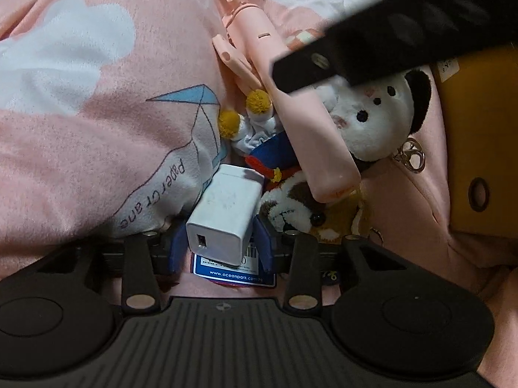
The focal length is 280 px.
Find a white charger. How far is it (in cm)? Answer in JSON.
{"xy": [220, 223], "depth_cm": 13.5}
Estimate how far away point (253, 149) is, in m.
0.176
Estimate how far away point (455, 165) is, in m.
0.183
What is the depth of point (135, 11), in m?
0.123
